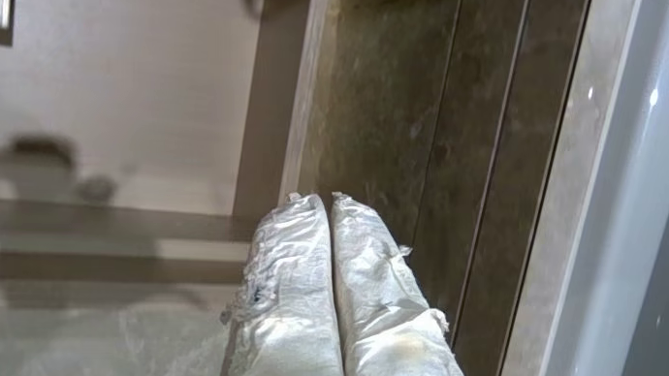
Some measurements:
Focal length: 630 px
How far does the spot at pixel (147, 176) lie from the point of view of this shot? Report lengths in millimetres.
631mm

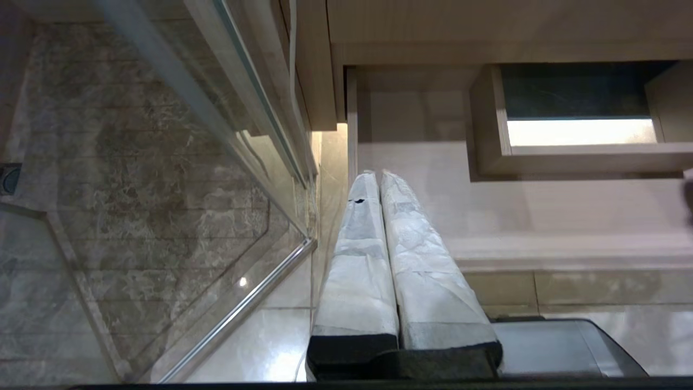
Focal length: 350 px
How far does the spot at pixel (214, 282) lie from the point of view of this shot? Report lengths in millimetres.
833mm

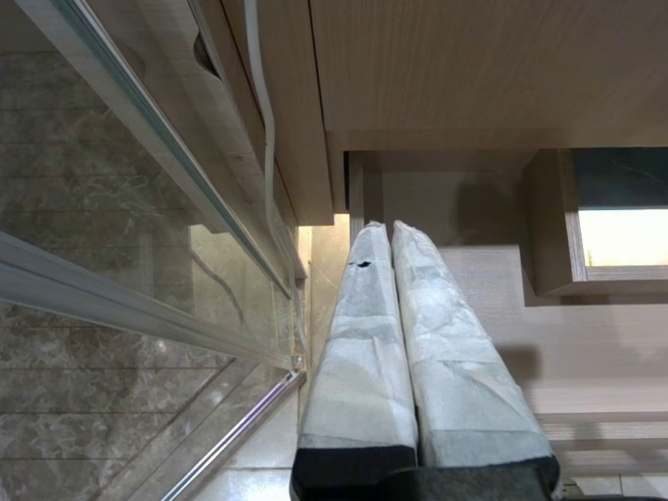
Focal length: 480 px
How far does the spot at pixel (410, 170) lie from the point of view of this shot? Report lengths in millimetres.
682mm

